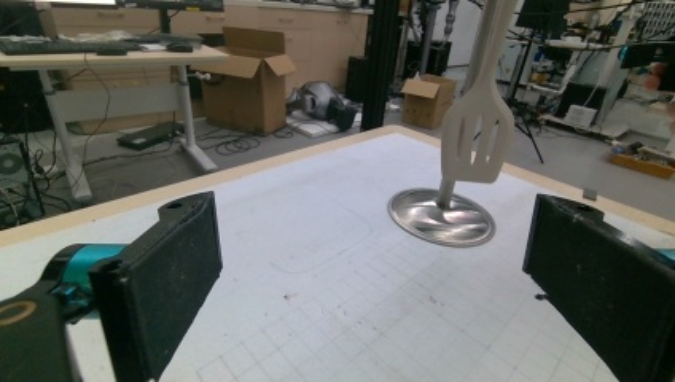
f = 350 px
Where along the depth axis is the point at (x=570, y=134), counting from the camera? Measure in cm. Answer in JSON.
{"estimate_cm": 312.7}
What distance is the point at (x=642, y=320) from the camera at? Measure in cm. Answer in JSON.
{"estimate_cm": 6.1}
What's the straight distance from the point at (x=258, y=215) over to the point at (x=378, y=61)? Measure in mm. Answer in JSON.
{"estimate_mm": 1241}
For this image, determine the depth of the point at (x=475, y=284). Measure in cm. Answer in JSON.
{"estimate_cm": 37.1}
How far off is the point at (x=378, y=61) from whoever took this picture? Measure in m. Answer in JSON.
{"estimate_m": 1.506}
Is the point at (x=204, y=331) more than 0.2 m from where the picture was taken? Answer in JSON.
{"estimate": true}
